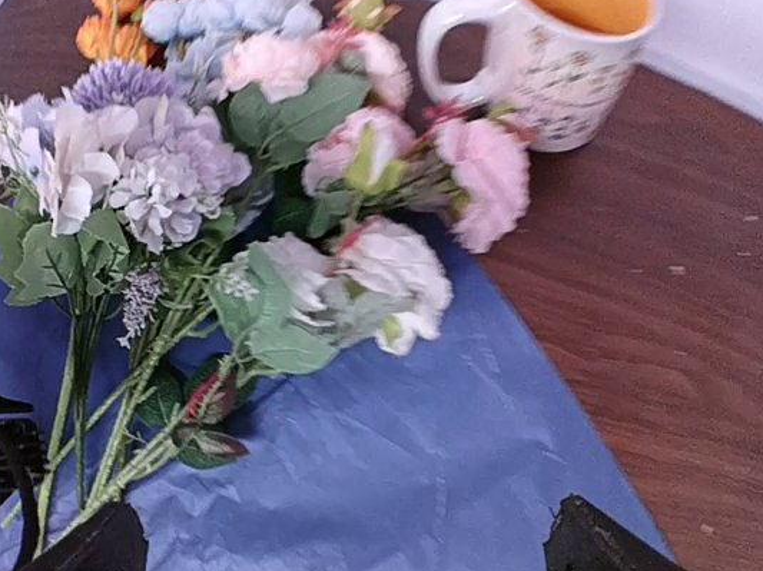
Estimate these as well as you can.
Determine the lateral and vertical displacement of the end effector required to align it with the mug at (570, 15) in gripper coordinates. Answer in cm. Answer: Right 13.9 centimetres, up 13.5 centimetres
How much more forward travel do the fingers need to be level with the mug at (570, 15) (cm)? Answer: Approx. 22.4 centimetres
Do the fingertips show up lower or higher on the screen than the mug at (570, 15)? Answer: Lower
